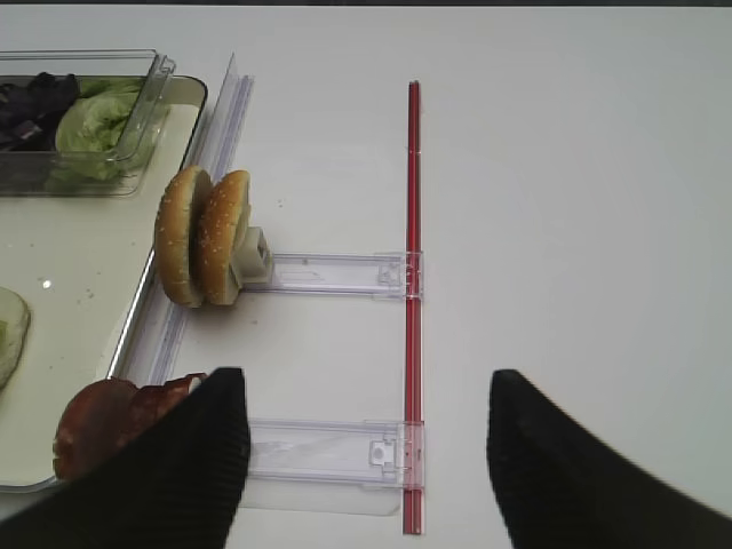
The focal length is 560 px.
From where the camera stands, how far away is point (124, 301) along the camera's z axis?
35.7 centimetres

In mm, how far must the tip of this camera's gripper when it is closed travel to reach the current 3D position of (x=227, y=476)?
31

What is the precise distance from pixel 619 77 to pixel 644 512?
0.500 meters

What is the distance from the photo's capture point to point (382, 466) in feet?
0.970

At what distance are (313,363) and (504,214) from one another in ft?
0.570

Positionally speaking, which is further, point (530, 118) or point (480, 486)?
point (530, 118)

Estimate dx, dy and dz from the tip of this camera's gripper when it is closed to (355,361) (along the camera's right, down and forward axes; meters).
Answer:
(-0.008, 0.029, 0.213)

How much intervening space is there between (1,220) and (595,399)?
1.348 ft

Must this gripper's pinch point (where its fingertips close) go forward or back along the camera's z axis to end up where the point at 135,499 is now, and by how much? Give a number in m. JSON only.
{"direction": "back", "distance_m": 0.048}

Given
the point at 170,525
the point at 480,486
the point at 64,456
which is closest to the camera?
the point at 170,525

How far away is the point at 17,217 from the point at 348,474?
11.70 inches

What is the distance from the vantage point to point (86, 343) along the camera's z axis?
339 millimetres

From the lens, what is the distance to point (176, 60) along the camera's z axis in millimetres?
514

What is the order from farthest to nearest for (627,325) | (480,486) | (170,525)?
(627,325) > (480,486) > (170,525)

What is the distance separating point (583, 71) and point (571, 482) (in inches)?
19.41

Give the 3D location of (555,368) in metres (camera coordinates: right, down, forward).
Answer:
(0.109, 0.065, 0.328)

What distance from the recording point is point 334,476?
0.961ft

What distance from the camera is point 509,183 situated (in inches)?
16.45

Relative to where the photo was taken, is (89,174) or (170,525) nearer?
(170,525)

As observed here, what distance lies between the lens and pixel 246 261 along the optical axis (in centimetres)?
33.6

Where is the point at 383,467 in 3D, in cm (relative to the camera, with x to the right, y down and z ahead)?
(0.8, 11.1, 29.5)

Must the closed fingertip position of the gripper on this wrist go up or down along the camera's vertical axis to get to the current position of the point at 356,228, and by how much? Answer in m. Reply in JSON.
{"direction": "up", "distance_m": 0.054}

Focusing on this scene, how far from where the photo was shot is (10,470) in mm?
295

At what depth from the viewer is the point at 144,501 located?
0.235 feet

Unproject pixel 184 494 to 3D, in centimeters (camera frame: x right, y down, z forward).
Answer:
(-2.8, 3.6, 8.5)

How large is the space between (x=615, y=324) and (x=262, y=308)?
0.722 ft

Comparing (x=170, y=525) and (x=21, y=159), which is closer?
(x=170, y=525)
